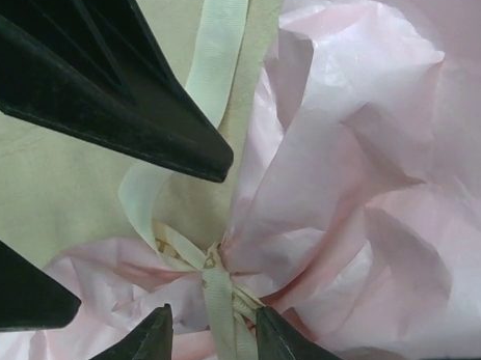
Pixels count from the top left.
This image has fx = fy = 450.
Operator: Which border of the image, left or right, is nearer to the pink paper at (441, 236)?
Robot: Right
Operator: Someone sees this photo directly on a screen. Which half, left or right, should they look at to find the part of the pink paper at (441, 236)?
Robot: Right
